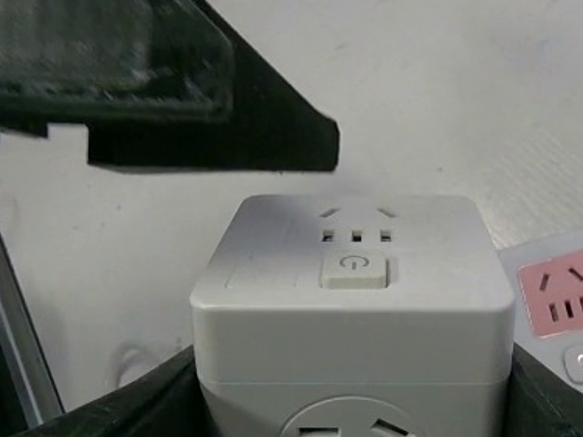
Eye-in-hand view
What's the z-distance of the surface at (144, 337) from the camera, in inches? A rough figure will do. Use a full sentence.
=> The camera sees the surface at (144, 337) at a depth of 15 inches.
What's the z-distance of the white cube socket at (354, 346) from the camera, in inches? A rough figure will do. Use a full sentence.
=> The camera sees the white cube socket at (354, 346) at a depth of 4 inches.
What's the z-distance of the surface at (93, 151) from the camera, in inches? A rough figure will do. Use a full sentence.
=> The camera sees the surface at (93, 151) at a depth of 8 inches.
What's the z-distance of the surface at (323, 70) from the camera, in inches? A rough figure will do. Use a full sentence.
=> The camera sees the surface at (323, 70) at a depth of 16 inches.
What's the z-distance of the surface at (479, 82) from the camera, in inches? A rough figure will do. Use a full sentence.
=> The camera sees the surface at (479, 82) at a depth of 14 inches.
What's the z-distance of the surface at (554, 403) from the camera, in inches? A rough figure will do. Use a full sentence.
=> The camera sees the surface at (554, 403) at a depth of 4 inches.
